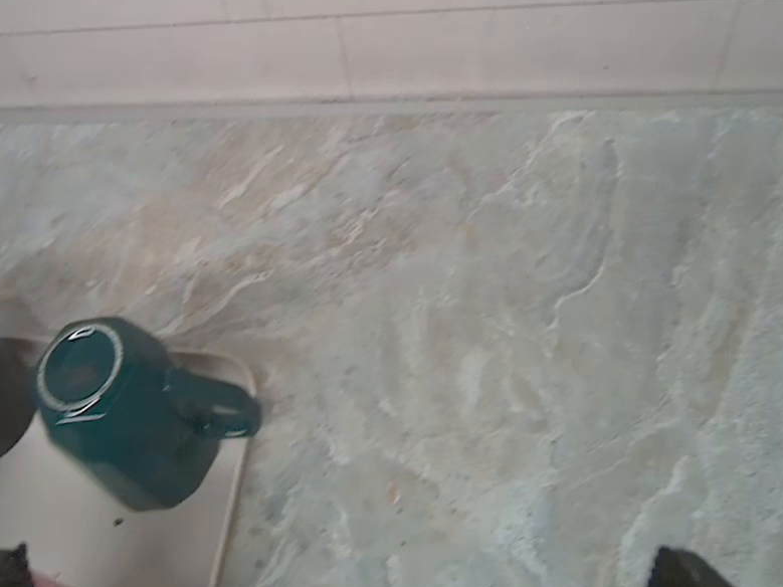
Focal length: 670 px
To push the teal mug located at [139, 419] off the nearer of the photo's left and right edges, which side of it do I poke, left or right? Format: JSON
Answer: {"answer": "right"}
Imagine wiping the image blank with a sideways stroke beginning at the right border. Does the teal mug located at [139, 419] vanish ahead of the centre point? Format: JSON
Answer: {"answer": "no"}
